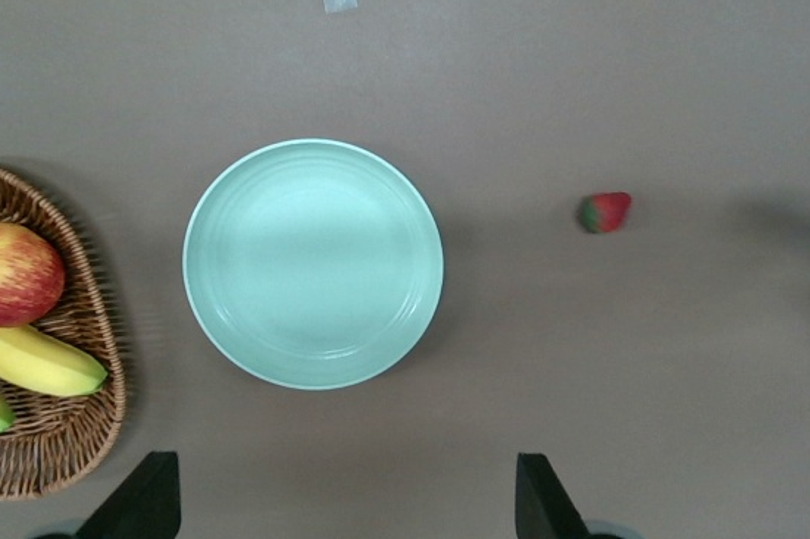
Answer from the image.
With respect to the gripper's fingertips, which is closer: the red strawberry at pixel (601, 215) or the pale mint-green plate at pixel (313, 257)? pale mint-green plate
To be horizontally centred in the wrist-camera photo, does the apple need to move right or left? right
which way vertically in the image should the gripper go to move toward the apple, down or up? up
